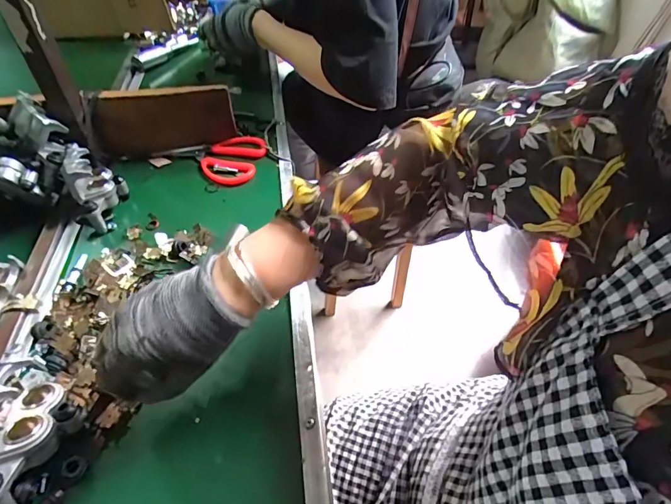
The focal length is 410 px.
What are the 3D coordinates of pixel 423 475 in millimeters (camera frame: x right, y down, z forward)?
(75, 192, 352)

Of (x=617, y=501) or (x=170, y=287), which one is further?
(x=170, y=287)

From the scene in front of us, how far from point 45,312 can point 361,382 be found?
35.98 inches

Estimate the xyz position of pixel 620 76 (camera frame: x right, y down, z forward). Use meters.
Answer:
(0.150, -0.092, 0.216)

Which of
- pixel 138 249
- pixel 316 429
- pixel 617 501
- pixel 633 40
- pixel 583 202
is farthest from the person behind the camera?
pixel 633 40

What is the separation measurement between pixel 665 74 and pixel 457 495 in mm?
290

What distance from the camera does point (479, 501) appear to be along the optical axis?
0.247 m

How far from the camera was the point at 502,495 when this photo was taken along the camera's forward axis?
0.233 m

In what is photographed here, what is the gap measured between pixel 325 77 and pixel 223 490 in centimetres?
55.4

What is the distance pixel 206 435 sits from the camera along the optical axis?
356mm

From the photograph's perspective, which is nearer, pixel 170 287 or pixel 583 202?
pixel 583 202

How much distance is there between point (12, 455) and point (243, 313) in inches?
7.80

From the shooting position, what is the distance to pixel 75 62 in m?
0.944

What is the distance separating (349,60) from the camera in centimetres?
60.3

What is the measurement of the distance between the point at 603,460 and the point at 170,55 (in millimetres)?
1007

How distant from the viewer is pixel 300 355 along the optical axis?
40.2 centimetres

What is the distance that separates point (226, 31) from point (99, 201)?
0.384m

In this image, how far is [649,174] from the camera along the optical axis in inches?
7.73

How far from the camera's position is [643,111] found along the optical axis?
19.7 centimetres

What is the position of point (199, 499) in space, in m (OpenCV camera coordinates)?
(-0.107, 0.195, 0.324)

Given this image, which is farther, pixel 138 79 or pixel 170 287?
pixel 138 79

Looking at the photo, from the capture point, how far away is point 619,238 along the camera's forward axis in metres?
0.208

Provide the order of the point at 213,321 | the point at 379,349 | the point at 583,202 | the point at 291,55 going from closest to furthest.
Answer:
1. the point at 583,202
2. the point at 213,321
3. the point at 291,55
4. the point at 379,349
